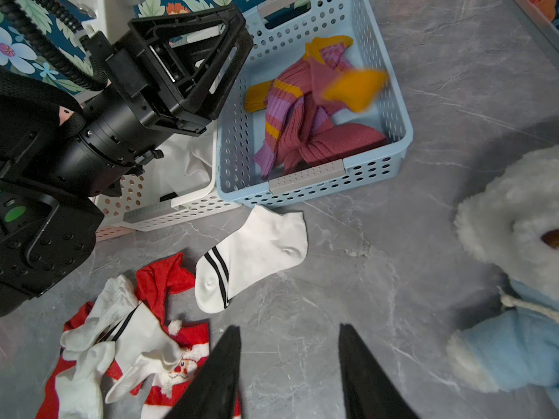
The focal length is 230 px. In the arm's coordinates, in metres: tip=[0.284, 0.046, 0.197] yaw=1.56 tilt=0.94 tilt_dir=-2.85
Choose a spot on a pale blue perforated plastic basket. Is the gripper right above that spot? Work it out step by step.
Pale blue perforated plastic basket: pixel (369, 172)
Going straight down, the gripper lands at: (348, 324)
Gap right in the image: about 0.042 m
Gap up in the image: about 0.145 m
Image right, in the arm's axes = (cos(yaw), sin(yaw)) = (cos(1.56), sin(1.56)) = (0.011, 1.000)
Image up, in the arm's axes = (-sin(yaw), cos(yaw)) = (-1.000, 0.011)
Move = gap right * image right + gap up * image up = 0.042 * (0.011, 1.000) + 0.145 * (-1.000, 0.011) = (-0.145, 0.044) m
New position = tip + move = (0.284, 0.046) + (-0.145, 0.044) = (0.139, 0.090) m
Length of the move = sqrt((-0.145)^2 + 0.044^2) = 0.152 m
Lined up (within 0.02 m)? 0.152 >= 0.02, so no
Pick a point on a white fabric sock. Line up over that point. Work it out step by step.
White fabric sock: pixel (255, 249)
Going straight down, the gripper lands at: (348, 324)
Gap right in the image: about -0.115 m
Gap up in the image: about 0.084 m
Image right, in the arm's axes = (cos(yaw), sin(yaw)) = (cos(1.56), sin(1.56)) = (0.011, 1.000)
Image up, in the arm's axes = (-sin(yaw), cos(yaw)) = (-1.000, 0.011)
Move = gap right * image right + gap up * image up = -0.115 * (0.011, 1.000) + 0.084 * (-1.000, 0.011) = (-0.085, -0.114) m
New position = tip + move = (0.284, 0.046) + (-0.085, -0.114) = (0.199, -0.068) m
Length of the move = sqrt((-0.085)^2 + (-0.114)^2) = 0.142 m
Lined up already (within 0.02 m)? 0.142 >= 0.02, so no
